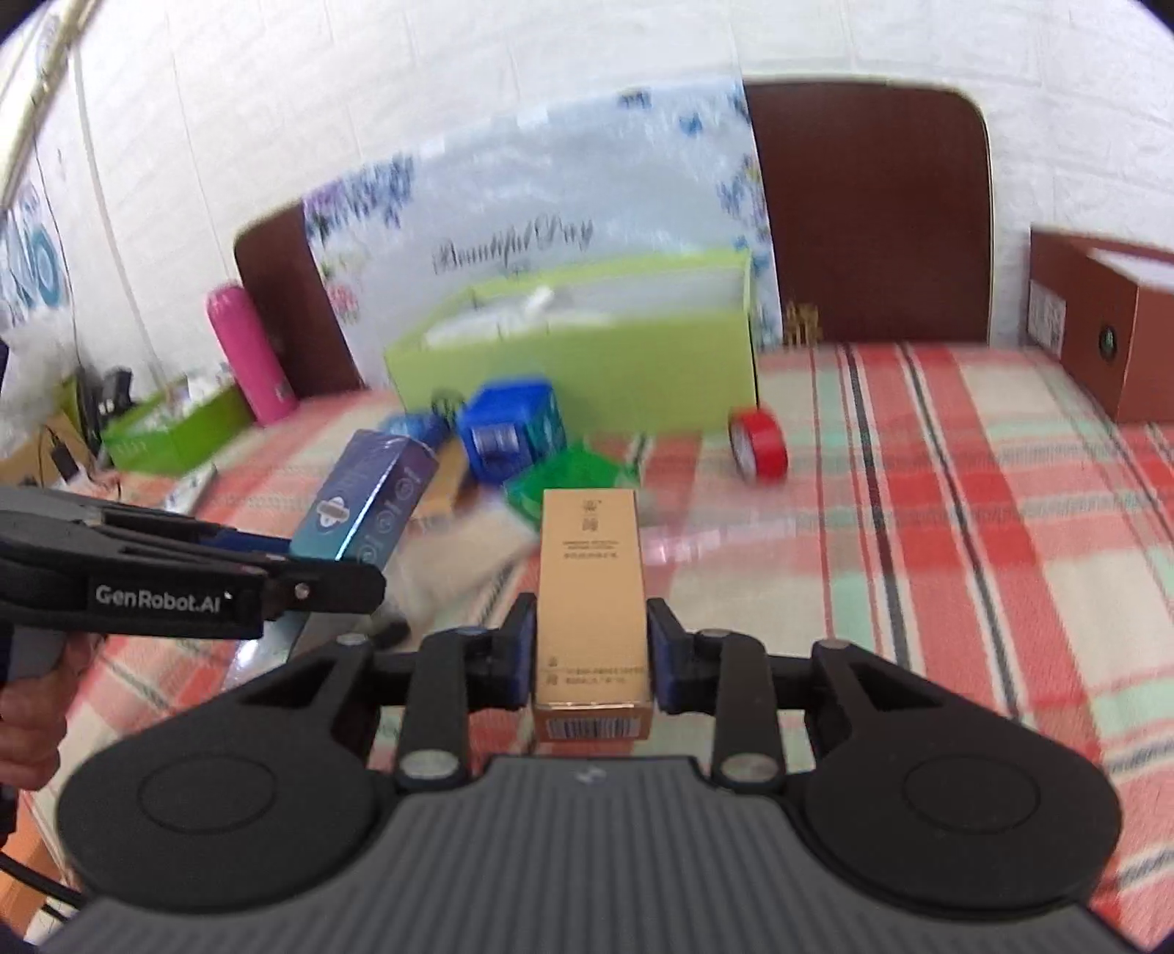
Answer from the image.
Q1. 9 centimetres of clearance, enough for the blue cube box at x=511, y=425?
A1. Yep.

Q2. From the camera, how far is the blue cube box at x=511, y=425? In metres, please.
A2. Approximately 0.342 metres.

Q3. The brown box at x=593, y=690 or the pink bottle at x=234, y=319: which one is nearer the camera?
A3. The brown box.

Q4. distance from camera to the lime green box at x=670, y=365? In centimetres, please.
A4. Approximately 34.7 centimetres.

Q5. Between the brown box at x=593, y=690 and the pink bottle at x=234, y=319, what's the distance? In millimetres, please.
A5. Approximately 676 millimetres.

